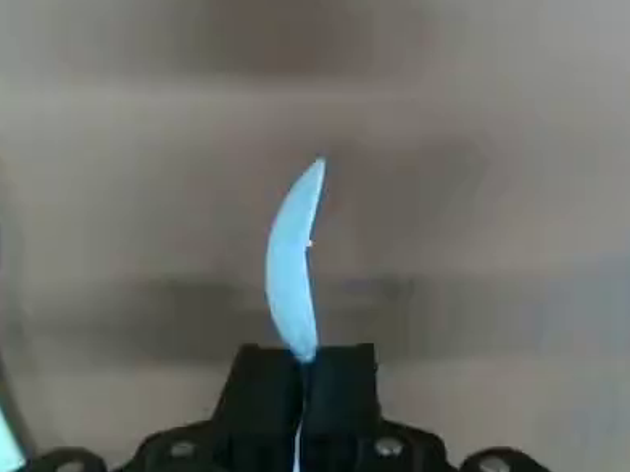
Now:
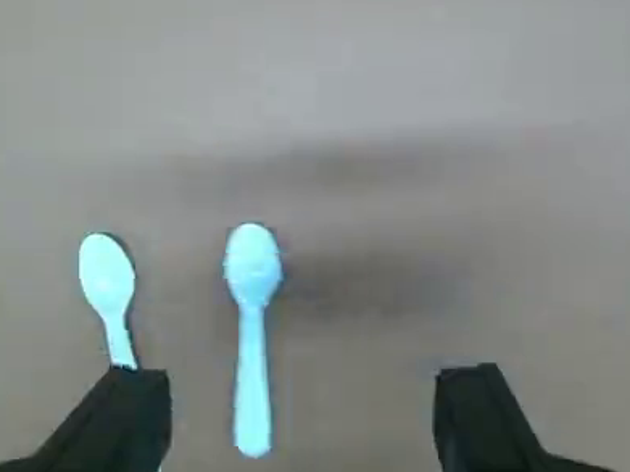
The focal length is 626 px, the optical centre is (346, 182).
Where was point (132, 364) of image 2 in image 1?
out of view
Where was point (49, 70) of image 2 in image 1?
out of view
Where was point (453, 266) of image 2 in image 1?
out of view
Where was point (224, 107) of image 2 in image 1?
out of view
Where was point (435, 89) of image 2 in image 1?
out of view
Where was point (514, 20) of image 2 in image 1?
out of view
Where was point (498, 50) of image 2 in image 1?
out of view
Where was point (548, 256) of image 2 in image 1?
out of view
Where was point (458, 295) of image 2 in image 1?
out of view
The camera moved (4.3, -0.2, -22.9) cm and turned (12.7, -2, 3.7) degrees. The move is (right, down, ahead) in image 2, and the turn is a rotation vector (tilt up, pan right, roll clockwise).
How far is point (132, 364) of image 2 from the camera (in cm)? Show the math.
Match in image 1: out of view, so can't triangulate
Depth by eye: about 40.2 cm
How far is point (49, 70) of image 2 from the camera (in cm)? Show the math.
Match in image 1: out of view, so can't triangulate
Depth by eye: about 38.6 cm
